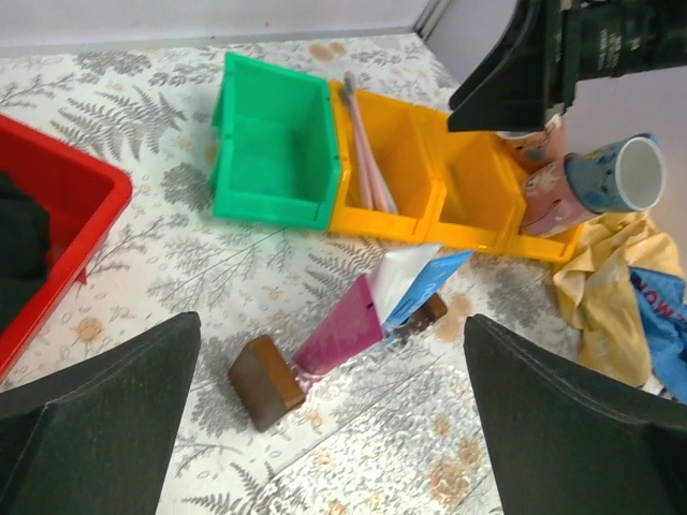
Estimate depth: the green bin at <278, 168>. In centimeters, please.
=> approx. 54.3 centimeters
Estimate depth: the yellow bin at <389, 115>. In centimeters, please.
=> approx. 58.1 centimeters
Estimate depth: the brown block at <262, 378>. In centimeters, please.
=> approx. 34.0 centimeters
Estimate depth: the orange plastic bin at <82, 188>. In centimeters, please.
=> approx. 37.3 centimeters
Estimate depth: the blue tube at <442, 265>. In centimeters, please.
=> approx. 35.2 centimeters
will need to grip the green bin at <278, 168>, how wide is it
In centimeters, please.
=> approx. 12.2 centimeters
